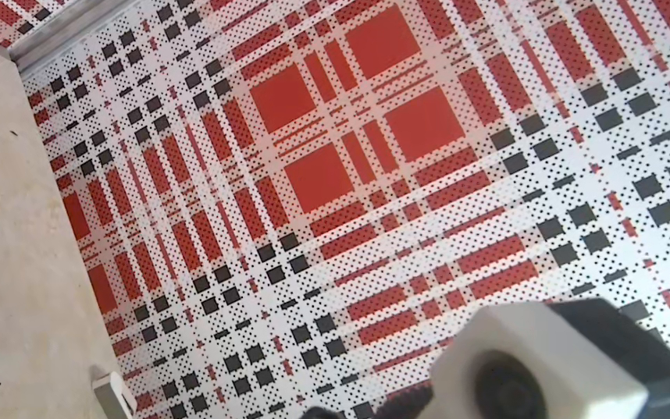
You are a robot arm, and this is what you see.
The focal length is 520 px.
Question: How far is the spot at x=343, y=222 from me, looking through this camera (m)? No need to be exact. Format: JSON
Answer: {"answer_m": 0.72}

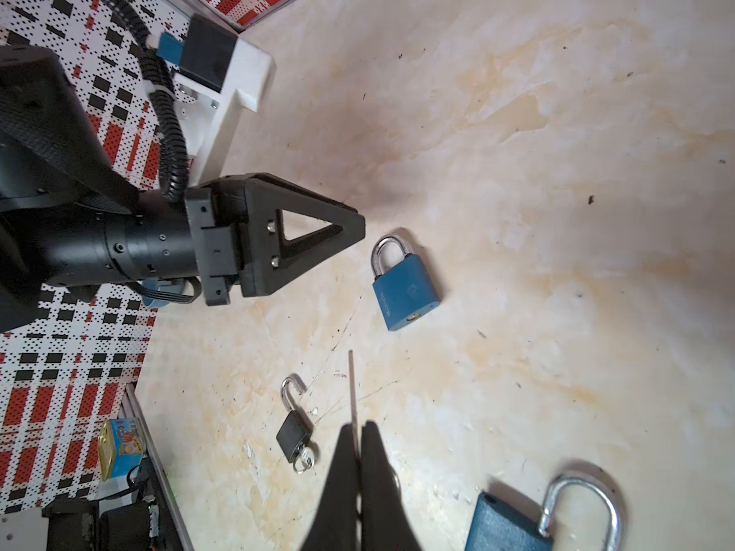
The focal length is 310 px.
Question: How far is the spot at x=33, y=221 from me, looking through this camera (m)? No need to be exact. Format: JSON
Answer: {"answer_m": 0.16}

